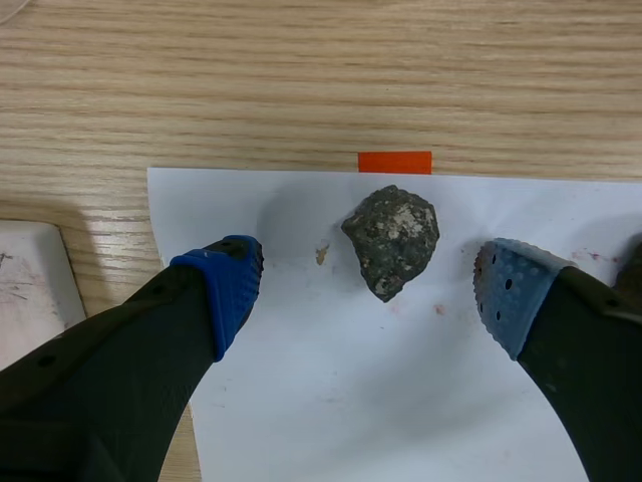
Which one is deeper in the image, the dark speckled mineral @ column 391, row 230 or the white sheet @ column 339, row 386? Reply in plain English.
Of the pair the white sheet @ column 339, row 386 and the dark speckled mineral @ column 391, row 230, the one farther out is the white sheet.
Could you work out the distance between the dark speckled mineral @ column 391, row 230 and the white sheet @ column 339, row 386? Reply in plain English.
The dark speckled mineral @ column 391, row 230 and the white sheet @ column 339, row 386 sit about 0.072 metres from each other.
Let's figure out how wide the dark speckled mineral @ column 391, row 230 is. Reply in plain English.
The dark speckled mineral @ column 391, row 230 is roughly 0.025 metres across.
